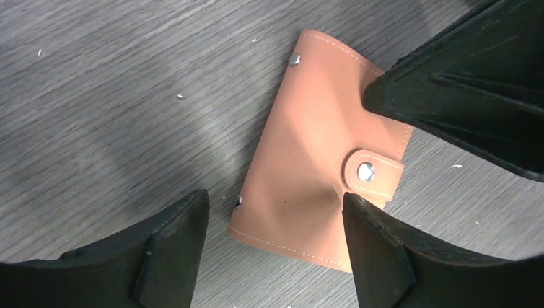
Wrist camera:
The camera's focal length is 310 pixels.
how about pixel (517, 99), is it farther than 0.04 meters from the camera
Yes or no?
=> yes
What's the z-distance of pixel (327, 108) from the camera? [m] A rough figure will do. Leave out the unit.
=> 0.15
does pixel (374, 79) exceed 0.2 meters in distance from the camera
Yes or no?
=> no
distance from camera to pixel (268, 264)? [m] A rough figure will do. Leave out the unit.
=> 0.17
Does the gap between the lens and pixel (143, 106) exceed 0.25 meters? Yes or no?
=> no
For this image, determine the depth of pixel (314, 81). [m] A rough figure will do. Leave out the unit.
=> 0.15
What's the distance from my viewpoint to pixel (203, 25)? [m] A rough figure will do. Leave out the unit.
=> 0.14
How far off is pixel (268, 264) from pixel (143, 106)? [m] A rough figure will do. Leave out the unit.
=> 0.10
